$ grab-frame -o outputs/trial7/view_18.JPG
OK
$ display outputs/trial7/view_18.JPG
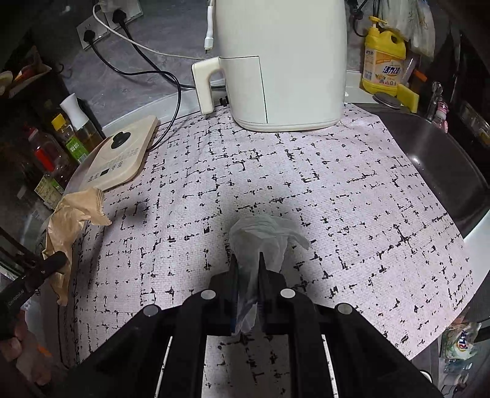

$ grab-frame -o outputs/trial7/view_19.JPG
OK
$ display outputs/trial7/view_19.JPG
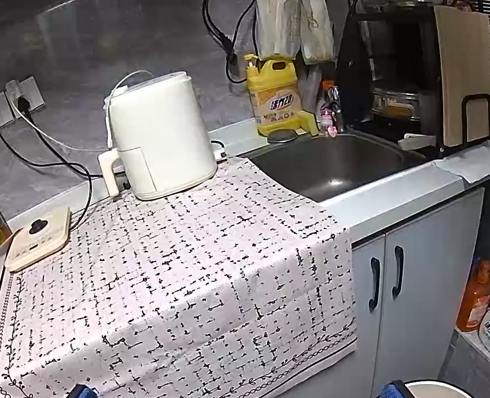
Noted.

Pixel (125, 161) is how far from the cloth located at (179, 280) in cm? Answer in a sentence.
The vector from the cloth located at (179, 280) to pixel (125, 161) has a length of 36.6 centimetres.
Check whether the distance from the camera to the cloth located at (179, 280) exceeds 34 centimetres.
yes
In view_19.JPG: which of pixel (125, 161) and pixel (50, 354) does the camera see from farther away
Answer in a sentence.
Ranking pixel (125, 161) and pixel (50, 354) by depth, the farther comes out as pixel (125, 161).
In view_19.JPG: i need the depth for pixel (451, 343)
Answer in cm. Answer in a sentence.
From the lens, pixel (451, 343) is about 94.0 centimetres away.
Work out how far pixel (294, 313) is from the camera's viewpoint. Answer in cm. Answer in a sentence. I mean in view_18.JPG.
The distance between the camera and pixel (294, 313) comes out to 6.2 centimetres.
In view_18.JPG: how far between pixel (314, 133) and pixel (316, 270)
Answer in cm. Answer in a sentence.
In the real scene, pixel (314, 133) and pixel (316, 270) are separated by 22.3 centimetres, point to point.
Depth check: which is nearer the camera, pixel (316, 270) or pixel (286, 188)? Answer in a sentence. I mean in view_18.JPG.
Between pixel (316, 270) and pixel (286, 188), the one that comes first in depth is pixel (316, 270).
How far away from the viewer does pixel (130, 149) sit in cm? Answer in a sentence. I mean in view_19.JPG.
The image puts pixel (130, 149) at a depth of 74.0 centimetres.
